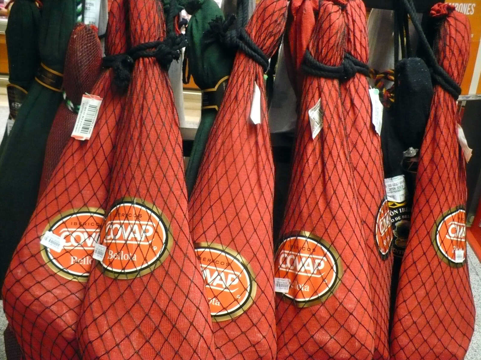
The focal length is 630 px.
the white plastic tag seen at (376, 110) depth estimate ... 1233 mm.
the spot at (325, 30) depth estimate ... 1169 mm.
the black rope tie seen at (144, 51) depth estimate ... 1134 mm.
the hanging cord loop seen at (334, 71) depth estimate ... 1172 mm.
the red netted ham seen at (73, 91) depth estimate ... 1206 mm.
